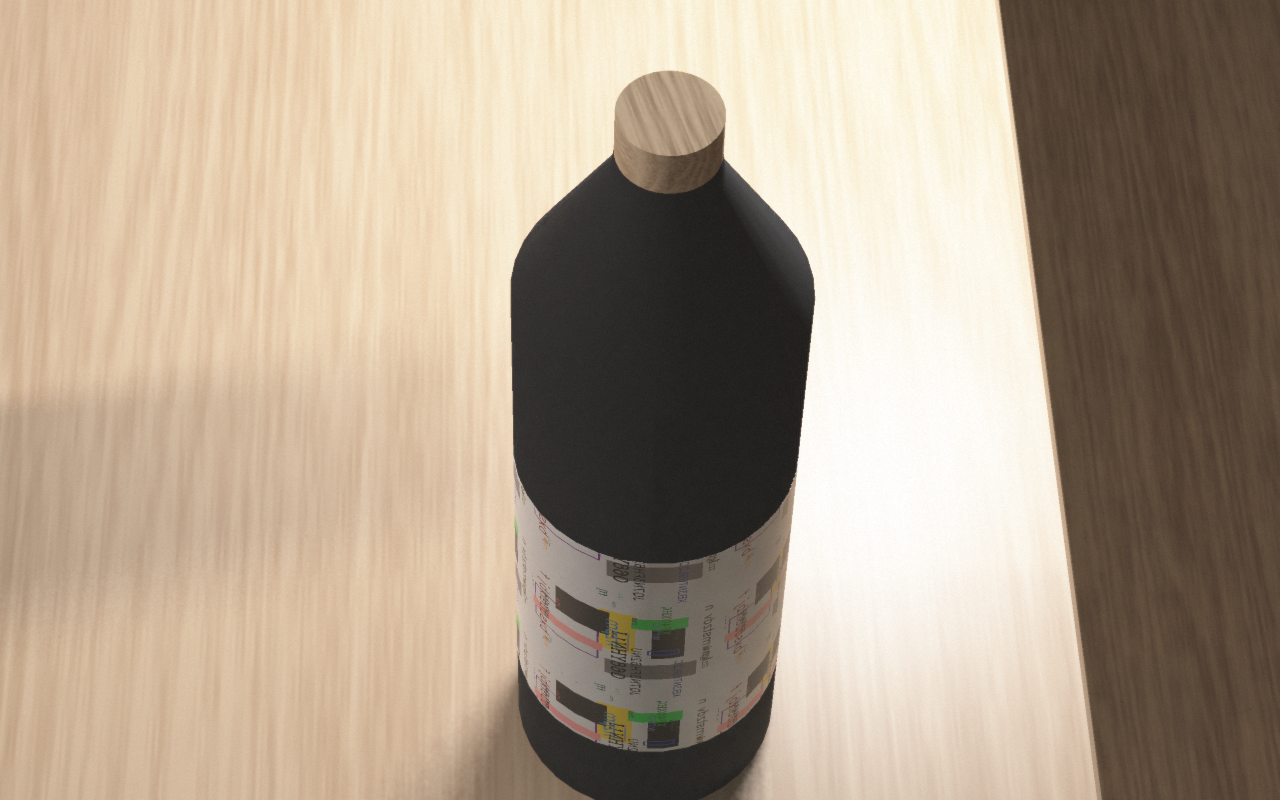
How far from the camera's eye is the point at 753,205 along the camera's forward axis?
90.6 centimetres

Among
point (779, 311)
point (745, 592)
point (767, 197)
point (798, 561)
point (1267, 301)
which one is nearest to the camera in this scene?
point (779, 311)

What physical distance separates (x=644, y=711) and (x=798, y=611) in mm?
117

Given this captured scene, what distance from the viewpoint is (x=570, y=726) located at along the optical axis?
1069 millimetres

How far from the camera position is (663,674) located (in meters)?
1.026

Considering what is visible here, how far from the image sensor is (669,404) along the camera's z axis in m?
0.908

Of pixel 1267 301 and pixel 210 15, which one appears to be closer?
pixel 210 15

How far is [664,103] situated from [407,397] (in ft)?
1.132

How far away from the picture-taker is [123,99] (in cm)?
127.6

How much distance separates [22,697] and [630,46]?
36.7cm

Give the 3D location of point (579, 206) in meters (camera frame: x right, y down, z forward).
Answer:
(-0.017, -0.054, 0.904)

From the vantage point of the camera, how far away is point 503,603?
3.757 ft

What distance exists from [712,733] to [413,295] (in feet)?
0.792

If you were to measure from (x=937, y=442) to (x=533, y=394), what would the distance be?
289 mm

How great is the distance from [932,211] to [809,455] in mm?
125

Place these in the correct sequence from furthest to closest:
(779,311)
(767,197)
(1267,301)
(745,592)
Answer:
(1267,301) → (767,197) → (745,592) → (779,311)

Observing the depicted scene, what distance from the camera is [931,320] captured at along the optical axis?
1.221m

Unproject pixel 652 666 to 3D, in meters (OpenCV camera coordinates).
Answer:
(0.004, 0.084, 1.022)

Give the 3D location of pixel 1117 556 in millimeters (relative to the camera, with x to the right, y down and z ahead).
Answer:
(318, 104, 2159)

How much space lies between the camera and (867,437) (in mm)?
1189

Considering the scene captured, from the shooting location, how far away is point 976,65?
129.5 centimetres

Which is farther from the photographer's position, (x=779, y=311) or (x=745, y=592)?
(x=745, y=592)
